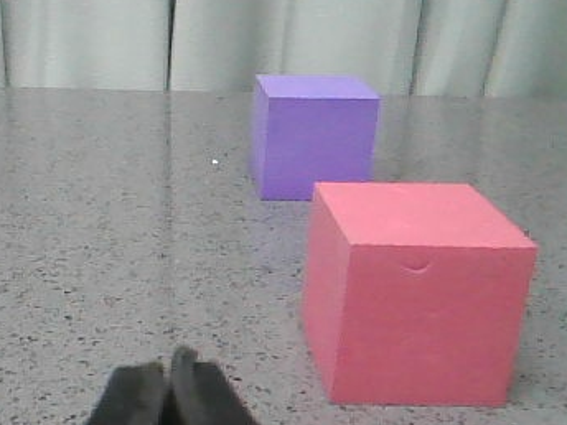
Would the purple cube at pixel (312, 119) need a longer hook than the pink cube at pixel (417, 267) to pull it in to the camera?
A) no
B) yes
B

Suppose a lens blur is added that grows stronger with distance from the camera. Which of the pink cube at pixel (417, 267) or the purple cube at pixel (312, 119) would be more blurred?
A) the purple cube
B) the pink cube
A

Scanning upward from the bottom edge of the image, which of the pink cube at pixel (417, 267) or the purple cube at pixel (312, 119) do you hit last?
A) the pink cube
B) the purple cube
B

